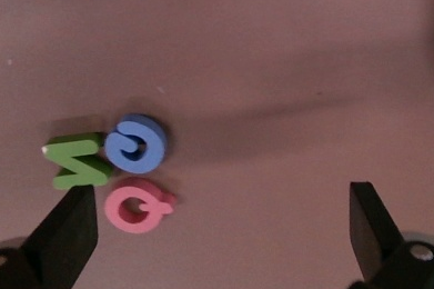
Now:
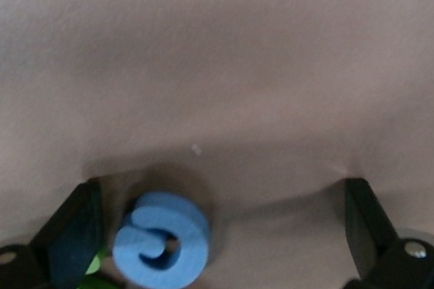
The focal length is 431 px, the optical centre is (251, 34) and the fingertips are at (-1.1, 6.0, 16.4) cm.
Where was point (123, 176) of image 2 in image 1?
[112, 103]
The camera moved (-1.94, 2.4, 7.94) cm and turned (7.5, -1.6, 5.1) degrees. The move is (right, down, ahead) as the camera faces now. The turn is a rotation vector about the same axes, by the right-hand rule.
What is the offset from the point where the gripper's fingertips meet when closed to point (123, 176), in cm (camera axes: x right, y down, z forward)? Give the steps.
Same point in image 1: (112, 103)
Lens distortion: small
Without the rotation = (112, 103) rotated by (-7.5, 1.6, -5.1) degrees = (130, 174)
Disparity in x = 130 - 123 = 7 px, too small to triangulate
Depth by eye ≈ 14.4 cm
Right of the camera = (x - centre x) · depth / focal length = (123 - 251) · 14.4 / 431 = -4.3 cm
Down from the camera = (y - centre y) · depth / focal length = (176 - 34) · 14.4 / 431 = 4.7 cm
Offset = (right, down, depth) - fingertips = (-4.3, 4.7, 14.4) - (-1.1, 6.0, 16.4) = (-3.2, -1.3, -2.0) cm
Would closing now pinch that exact spot? maybe
